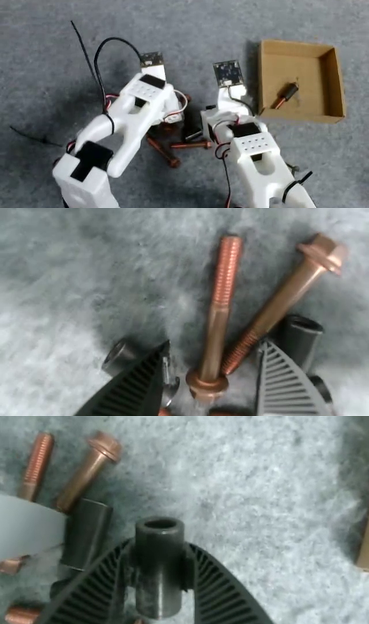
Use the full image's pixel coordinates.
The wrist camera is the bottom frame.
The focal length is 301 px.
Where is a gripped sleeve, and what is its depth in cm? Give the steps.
Pixel: (159, 566)
Edges: (159, 516), (159, 619)
Apparent span = 619 − 516 = 103 px
Actual span ≈ 4.0 cm
Distance = focal length × actual span ÷ apparent span = 301 × 4.0 ÷ 103 = 11.7 cm
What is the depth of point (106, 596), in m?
0.092
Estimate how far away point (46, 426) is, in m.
0.167
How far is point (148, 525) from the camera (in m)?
0.122
